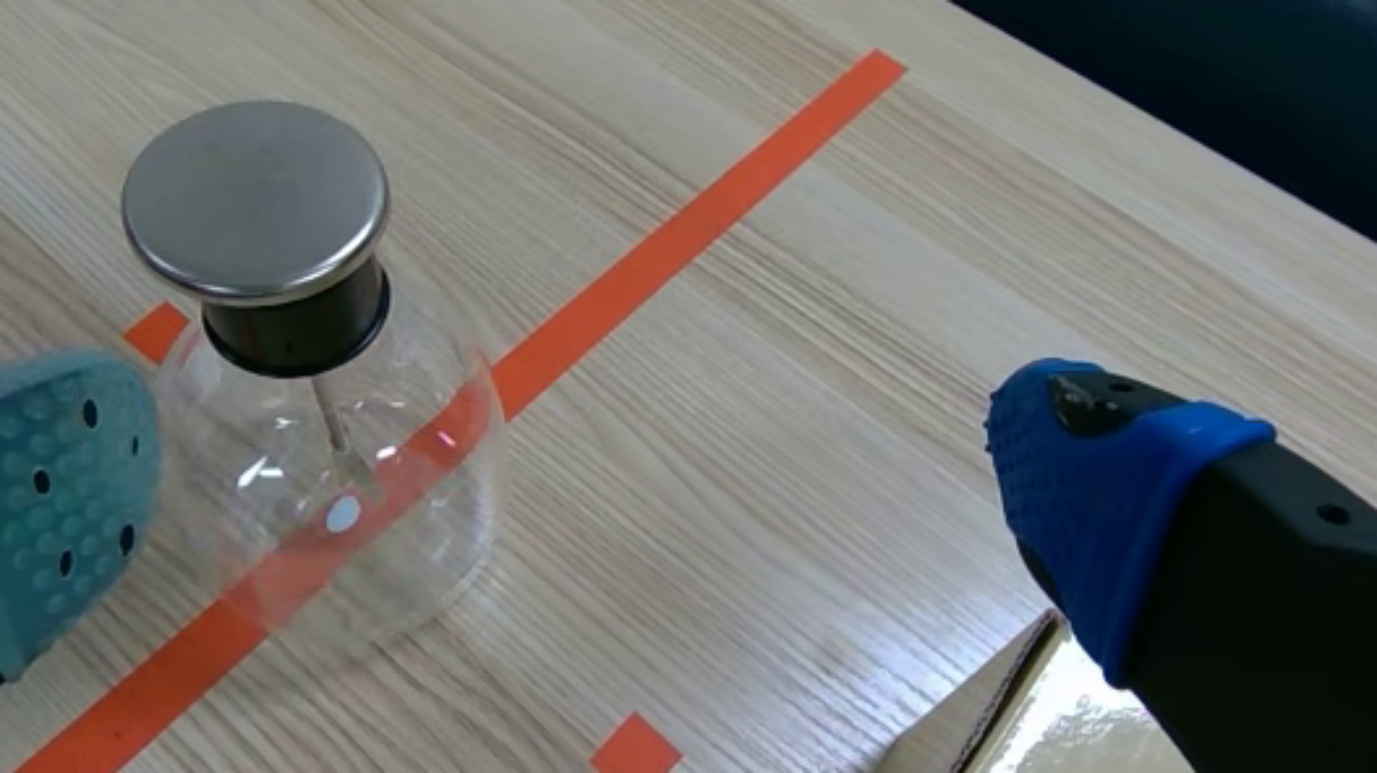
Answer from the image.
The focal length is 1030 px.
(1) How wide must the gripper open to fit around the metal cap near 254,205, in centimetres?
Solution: about 4.9 cm
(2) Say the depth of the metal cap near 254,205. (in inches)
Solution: about 7.7 in
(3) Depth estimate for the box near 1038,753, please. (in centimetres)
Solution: about 20.6 cm
